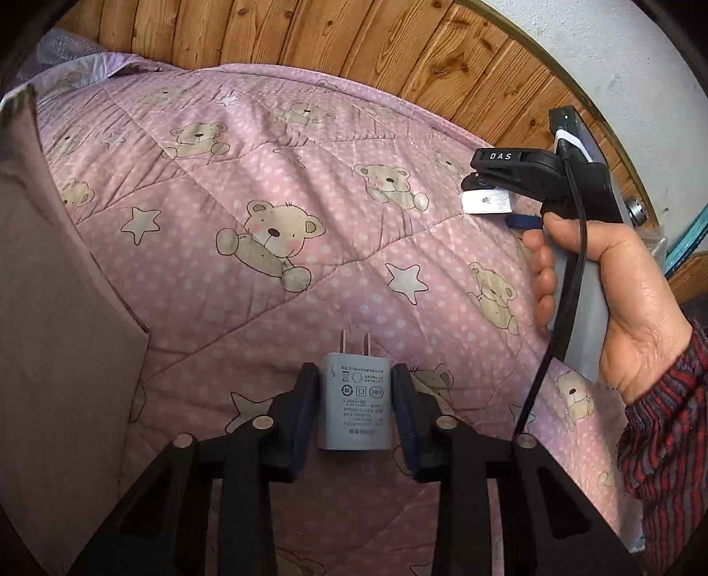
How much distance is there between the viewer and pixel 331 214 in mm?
177

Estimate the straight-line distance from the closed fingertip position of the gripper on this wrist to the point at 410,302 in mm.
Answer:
59

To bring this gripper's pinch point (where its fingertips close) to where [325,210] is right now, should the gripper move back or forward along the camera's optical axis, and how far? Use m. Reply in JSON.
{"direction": "forward", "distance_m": 0.046}

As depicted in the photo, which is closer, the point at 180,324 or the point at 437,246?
the point at 180,324

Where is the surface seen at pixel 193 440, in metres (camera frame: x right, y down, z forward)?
(-0.049, 0.043, 0.065)

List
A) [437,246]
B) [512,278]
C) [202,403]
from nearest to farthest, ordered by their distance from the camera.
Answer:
[202,403] → [437,246] → [512,278]

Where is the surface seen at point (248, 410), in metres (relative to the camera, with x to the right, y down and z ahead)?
(-0.047, 0.049, 0.107)

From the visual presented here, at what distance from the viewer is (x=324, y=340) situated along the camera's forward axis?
0.14 m

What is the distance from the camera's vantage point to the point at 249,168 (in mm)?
172

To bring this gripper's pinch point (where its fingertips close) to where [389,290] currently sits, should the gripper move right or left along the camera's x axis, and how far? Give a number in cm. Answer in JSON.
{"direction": "right", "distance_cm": 2.2}

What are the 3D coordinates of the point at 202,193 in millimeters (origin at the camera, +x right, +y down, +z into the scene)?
(-99, -70, 149)

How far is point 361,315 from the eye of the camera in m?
0.15

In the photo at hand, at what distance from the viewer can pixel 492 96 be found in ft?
0.94

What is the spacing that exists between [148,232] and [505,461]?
199 millimetres

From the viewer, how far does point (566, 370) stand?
0.622 ft

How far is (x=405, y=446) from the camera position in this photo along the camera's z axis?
81mm

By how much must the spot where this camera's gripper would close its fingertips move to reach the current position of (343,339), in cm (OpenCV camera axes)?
(-0.5, -1.5, 0.8)

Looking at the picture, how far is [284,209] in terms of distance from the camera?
165mm

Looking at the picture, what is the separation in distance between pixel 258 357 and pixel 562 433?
0.806ft

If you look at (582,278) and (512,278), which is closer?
(582,278)

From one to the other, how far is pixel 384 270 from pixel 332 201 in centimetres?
6.3

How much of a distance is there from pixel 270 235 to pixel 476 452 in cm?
14.7

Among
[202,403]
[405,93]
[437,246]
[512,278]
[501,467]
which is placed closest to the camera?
[501,467]

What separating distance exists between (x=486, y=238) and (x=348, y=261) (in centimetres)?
15.1

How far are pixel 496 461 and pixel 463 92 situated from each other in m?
0.44

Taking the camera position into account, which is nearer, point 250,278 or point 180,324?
point 180,324

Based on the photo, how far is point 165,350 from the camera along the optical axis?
0.341 ft
